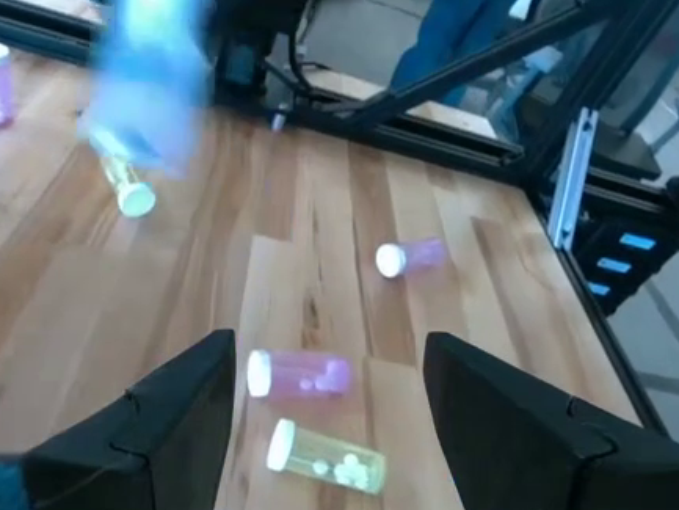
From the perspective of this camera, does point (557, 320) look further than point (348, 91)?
No

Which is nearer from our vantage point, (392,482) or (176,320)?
(392,482)

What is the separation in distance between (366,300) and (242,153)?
0.199m

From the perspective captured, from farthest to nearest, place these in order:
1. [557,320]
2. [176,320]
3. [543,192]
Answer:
[543,192] > [557,320] > [176,320]

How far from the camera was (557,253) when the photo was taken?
1.788 ft

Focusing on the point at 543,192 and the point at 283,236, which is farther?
the point at 543,192

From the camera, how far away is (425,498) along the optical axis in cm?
29.1

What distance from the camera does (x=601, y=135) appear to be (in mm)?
2150

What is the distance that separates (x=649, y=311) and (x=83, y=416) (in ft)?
7.708

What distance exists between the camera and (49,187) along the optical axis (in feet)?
1.212

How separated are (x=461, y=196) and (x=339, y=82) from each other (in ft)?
0.710

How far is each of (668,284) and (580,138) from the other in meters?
2.183

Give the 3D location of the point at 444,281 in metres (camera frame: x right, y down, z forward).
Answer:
(0.089, 0.023, 0.447)

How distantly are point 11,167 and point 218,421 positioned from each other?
0.382 meters

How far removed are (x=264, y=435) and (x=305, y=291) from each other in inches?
4.91

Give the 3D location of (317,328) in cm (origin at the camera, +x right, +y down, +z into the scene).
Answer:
(-1.6, 5.2, 35.7)

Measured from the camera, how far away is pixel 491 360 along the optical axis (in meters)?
0.093

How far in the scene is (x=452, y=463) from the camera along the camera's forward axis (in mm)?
94

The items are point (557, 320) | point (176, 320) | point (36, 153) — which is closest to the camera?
point (176, 320)

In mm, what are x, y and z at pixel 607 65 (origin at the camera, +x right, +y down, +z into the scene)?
(265, -188, 532)

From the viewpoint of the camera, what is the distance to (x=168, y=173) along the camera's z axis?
0.429 m

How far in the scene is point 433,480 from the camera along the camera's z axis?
30.0 cm

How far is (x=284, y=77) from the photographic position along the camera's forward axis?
0.554 meters
